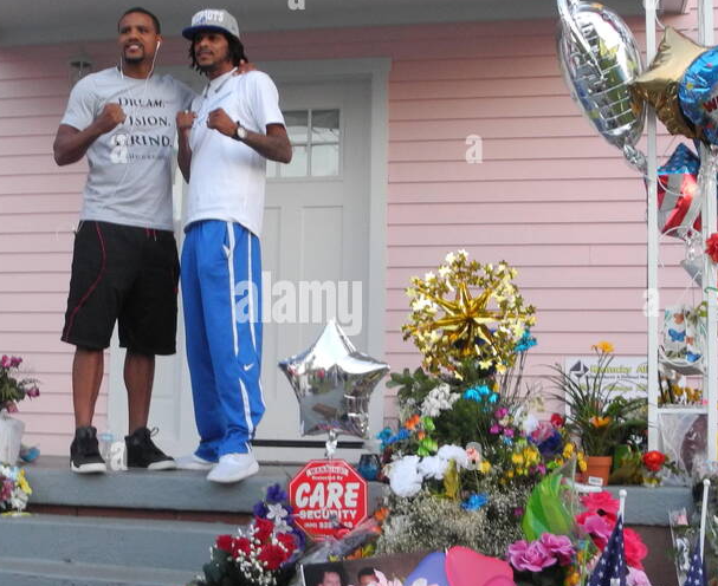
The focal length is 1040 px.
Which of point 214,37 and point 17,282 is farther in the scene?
point 17,282

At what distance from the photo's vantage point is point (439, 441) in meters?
3.79

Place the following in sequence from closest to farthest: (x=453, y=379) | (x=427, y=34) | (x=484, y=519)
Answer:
(x=484, y=519) < (x=453, y=379) < (x=427, y=34)

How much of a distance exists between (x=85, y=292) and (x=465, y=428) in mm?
1819

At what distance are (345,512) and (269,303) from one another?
2.86m

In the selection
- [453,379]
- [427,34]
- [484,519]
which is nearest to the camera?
[484,519]

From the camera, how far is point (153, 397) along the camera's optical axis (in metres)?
6.47

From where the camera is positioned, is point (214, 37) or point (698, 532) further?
point (214, 37)

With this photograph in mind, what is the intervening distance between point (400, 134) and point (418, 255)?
758 mm

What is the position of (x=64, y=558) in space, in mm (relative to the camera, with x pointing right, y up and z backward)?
(-1237, -1114, -4227)

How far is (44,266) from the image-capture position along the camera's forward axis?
665cm

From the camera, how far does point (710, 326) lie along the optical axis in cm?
412

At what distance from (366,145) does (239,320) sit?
8.18 feet

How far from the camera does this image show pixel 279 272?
6413 mm

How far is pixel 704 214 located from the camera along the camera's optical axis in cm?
425

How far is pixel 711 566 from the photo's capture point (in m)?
3.33

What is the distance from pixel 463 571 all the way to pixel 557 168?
4125mm

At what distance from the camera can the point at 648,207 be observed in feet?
13.9

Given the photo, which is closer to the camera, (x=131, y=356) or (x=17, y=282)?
(x=131, y=356)

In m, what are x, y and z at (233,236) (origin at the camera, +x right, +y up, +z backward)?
(-0.53, 0.23, -4.33)

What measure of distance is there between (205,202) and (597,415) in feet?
6.06

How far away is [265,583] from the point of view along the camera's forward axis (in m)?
3.08

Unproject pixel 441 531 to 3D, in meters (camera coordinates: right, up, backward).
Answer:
(0.26, -0.77, -3.32)
